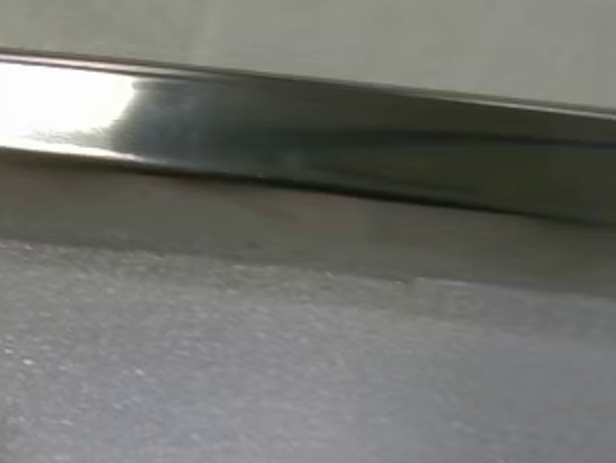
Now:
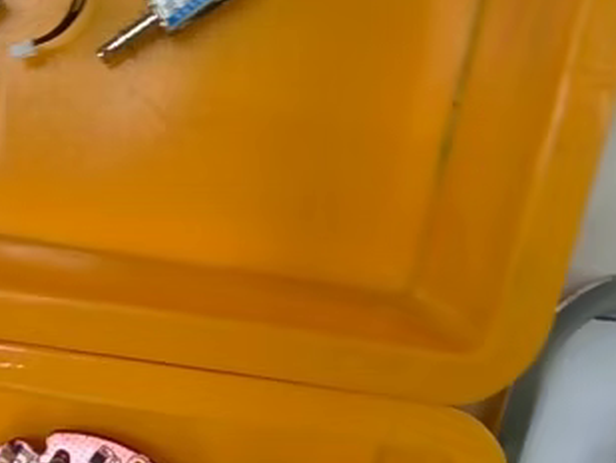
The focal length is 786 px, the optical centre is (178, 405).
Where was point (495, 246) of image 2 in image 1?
out of view
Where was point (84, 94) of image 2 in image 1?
out of view
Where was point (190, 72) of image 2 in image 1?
out of view
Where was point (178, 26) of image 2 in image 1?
out of view
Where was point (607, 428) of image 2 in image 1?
out of view
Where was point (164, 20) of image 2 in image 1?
out of view
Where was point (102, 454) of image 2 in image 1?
out of view
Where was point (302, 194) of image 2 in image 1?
out of view
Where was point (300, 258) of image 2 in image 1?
out of view
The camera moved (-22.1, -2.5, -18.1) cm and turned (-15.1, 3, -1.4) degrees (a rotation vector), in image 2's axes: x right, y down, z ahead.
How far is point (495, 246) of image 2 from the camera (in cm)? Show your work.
Match in image 1: out of view, so can't triangulate
Depth by eye ≈ 22.5 cm
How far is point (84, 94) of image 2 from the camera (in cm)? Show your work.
Match in image 1: out of view, so can't triangulate
Depth by eye ≈ 26.4 cm
